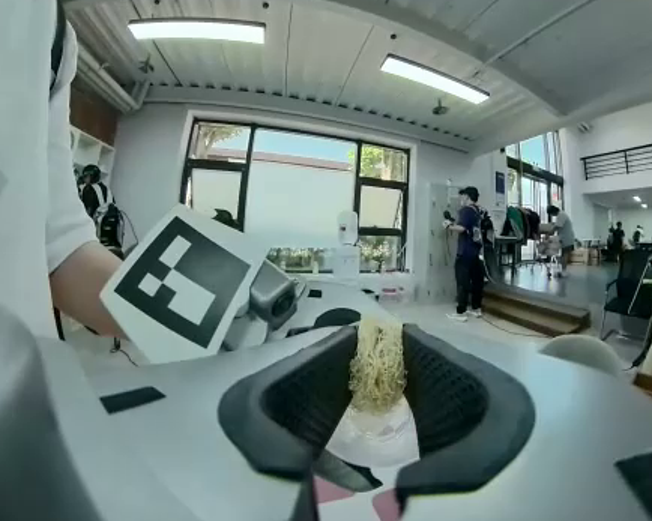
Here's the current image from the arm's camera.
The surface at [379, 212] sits 372 centimeters from the camera.
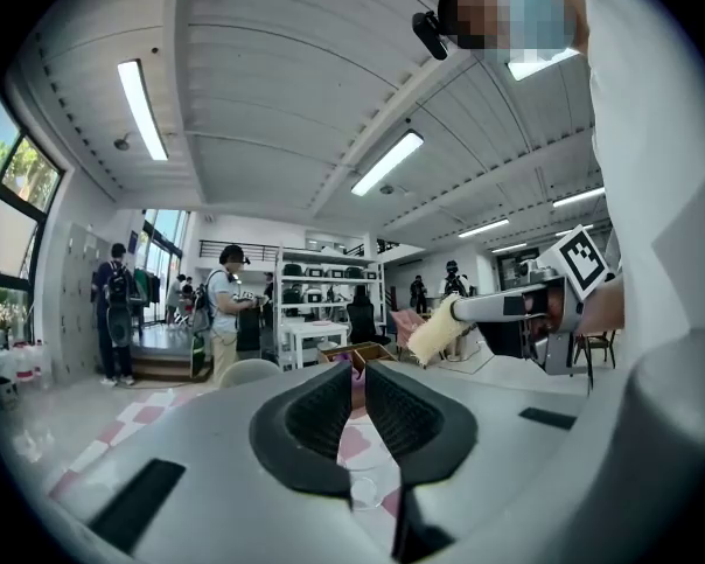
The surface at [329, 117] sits 141 centimeters from the camera.
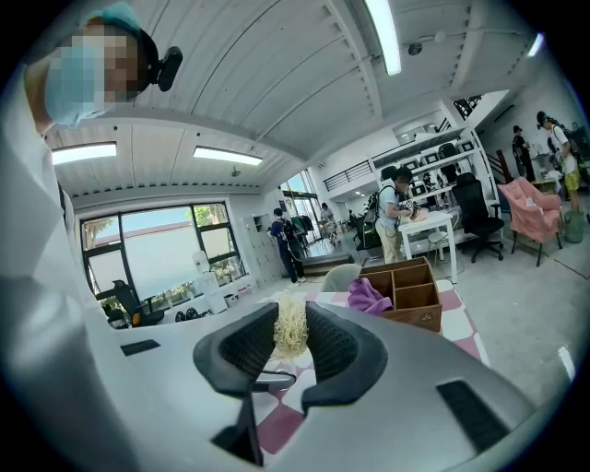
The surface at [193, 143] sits 167 centimeters from the camera.
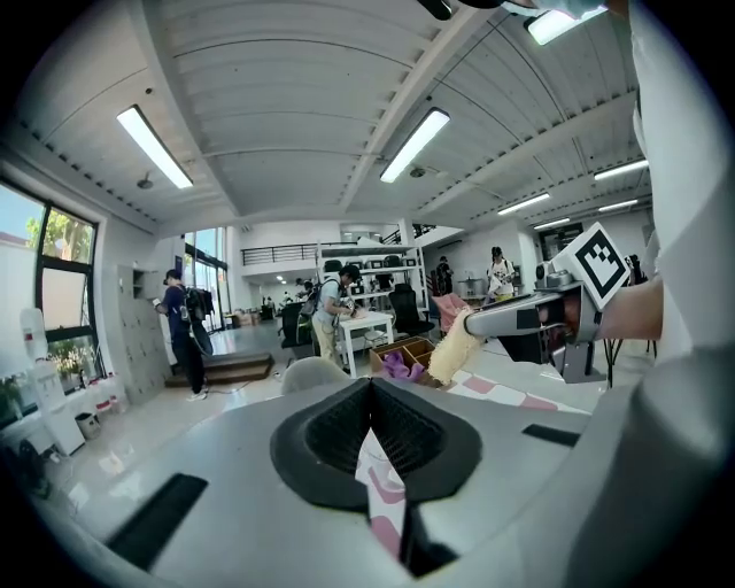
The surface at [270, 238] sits 434 centimeters from the camera.
